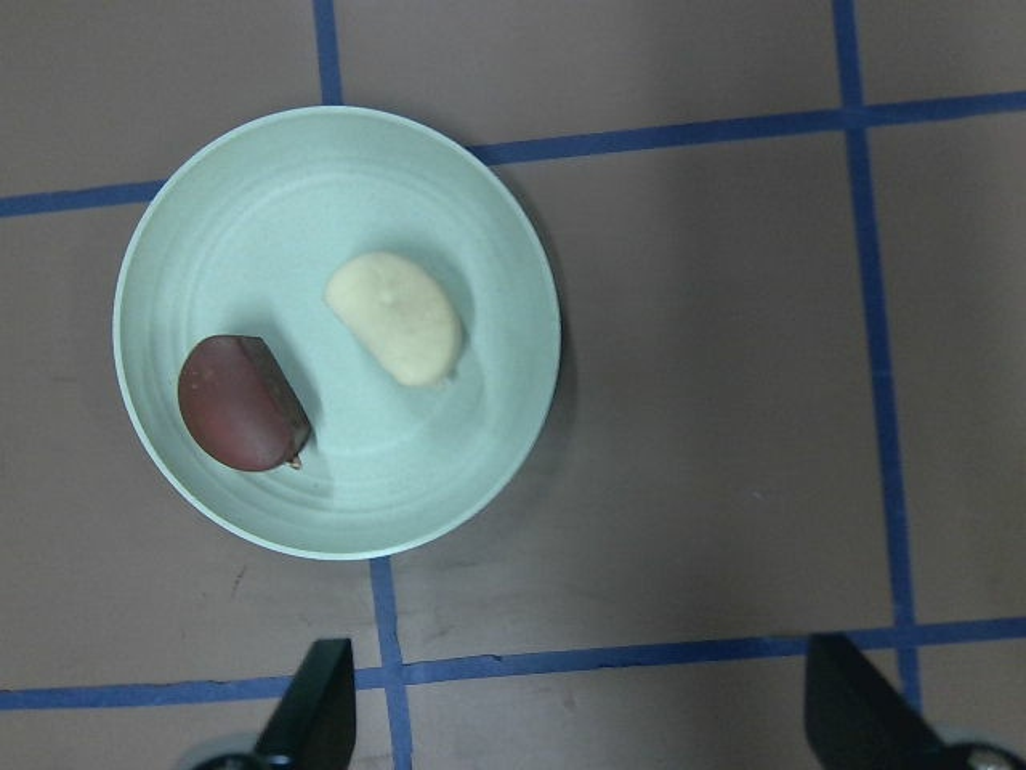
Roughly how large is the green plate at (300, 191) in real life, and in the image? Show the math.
True size ≈ 19.8 cm
Opposite edges: (336, 108), (336, 559)
Size in pixels = 559 - 108 = 451 px
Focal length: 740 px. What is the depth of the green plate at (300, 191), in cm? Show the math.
Depth = focal length × true size / size in pixels = 740 × 19.8 / 451 = 32.5 cm
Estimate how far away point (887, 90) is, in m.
0.34
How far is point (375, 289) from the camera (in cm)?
31.0
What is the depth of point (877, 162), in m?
0.34
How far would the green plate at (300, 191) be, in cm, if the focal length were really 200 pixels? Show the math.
Depth = focal length × true size / size in pixels = 200 × 19.8 / 451 = 8.8 cm
